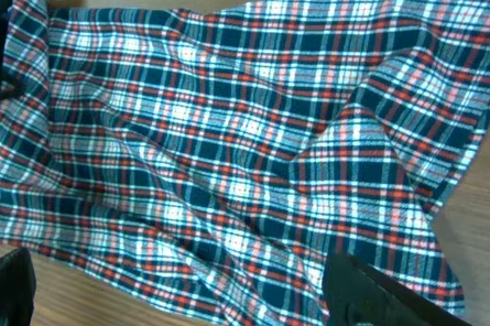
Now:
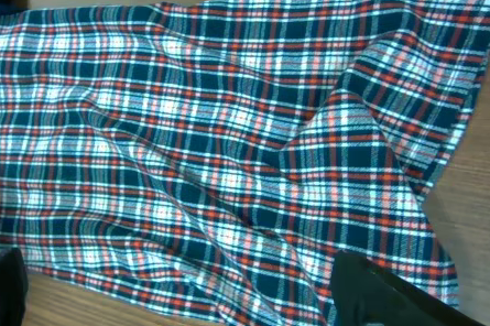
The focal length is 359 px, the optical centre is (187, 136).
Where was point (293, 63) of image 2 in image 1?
[307, 75]
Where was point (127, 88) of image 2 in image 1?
[140, 91]
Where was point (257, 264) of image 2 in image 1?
[264, 273]
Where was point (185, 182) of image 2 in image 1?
[195, 185]
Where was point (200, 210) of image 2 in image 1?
[210, 215]
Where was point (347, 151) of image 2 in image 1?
[358, 166]
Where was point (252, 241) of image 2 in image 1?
[260, 249]
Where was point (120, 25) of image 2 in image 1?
[137, 28]
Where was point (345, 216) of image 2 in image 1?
[353, 231]
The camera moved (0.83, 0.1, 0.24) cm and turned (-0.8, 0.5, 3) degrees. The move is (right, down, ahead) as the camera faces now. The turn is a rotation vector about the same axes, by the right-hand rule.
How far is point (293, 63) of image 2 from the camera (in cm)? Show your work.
Same point in image 1: (307, 75)
Lens distortion: small
Without the rotation = (307, 75) rotated by (0.8, -0.5, -3) degrees = (300, 64)
Parallax in x = 300 - 293 = 7 px, too small to triangulate
Estimated depth ≈ 37.9 cm
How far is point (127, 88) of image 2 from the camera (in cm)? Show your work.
Same point in image 1: (140, 91)
Lens distortion: small
Without the rotation = (140, 91) rotated by (0.8, -0.5, -3) degrees = (134, 88)
Parallax in x = 134 - 127 = 7 px, too small to triangulate
Estimated depth ≈ 43.4 cm
